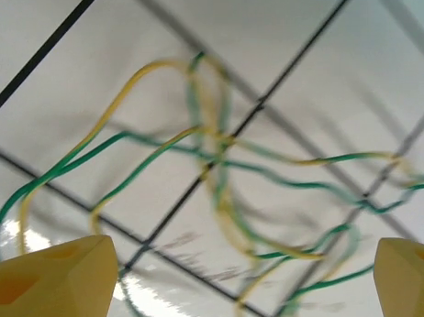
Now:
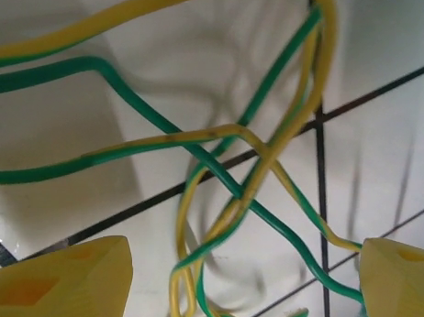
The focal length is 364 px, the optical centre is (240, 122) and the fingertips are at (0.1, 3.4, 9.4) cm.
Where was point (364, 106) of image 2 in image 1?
[287, 80]
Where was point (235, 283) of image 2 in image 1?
[286, 225]
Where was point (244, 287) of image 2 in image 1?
[296, 226]
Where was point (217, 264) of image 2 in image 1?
[261, 215]
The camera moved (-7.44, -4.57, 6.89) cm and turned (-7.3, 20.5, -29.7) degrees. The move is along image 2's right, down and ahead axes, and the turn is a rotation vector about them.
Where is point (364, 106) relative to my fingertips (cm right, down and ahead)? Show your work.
In image 1: (287, 80)
Lens distortion: small
Without the rotation = (287, 80) rotated by (7.3, -20.5, 29.7) degrees = (188, 29)
Shift in x = 188 − 364 = -176 px
Pixels from centre = 188 − 240 = -52 px
Depth = (focal length × move right − pixels from centre × move ahead) ÷ shift = (364 × (-7.44) − (-52) × 6.89) ÷ (-176) = (-2708.16 − (-358.28)) ÷ (-176) = -2349.88 ÷ (-176) = 13.4 cm
Right of the camera = (x − centre x) × depth ÷ focal length = (364 − 240) × 13.4 ÷ 364 = 4.6 cm
Down from the camera = (y − centre y) × depth ÷ focal length = (106 − 122) × 13.4 ÷ 364 = -0.6 cm
Offset = (right, down, depth) − fingertips = (4.6, -0.6, 13.4) − (0.1, 3.4, 9.4) = (4.5, -4.0, 4.0) cm
If I closed now, would that point be between the fingertips? no
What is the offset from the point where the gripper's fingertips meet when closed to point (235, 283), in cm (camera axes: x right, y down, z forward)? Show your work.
In image 1: (286, 225)
Lens distortion: small
Without the rotation = (286, 225) rotated by (7.3, -20.5, 29.7) degrees = (113, 157)
Shift in y = 157 − 283 = -126 px
Pixels from centre = 157 − 122 = 35 px
Depth = (focal length × move down − pixels from centre × move ahead) ÷ shift = (364 × (-4.57) − 35 × 6.89) ÷ (-126) = (-1663.48 − 241.15) ÷ (-126) = -1904.63 ÷ (-126) = 15.1 cm
Right of the camera = (x − centre x) × depth ÷ focal length = (235 − 240) × 15.1 ÷ 364 = -0.2 cm
Down from the camera = (y − centre y) × depth ÷ focal length = (283 − 122) × 15.1 ÷ 364 = 6.7 cm
Offset = (right, down, depth) − fingertips = (-0.2, 6.7, 15.1) − (0.1, 3.4, 9.4) = (-0.3, 3.3, 5.7) cm
If I closed now, would that point be between the fingertips? no
